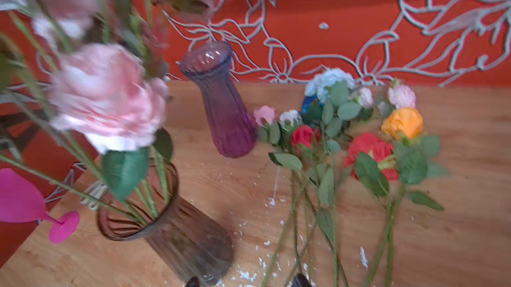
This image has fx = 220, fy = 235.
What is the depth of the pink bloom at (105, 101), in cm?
14.3
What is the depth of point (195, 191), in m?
0.508
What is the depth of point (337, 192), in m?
0.425
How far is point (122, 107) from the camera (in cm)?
14.8
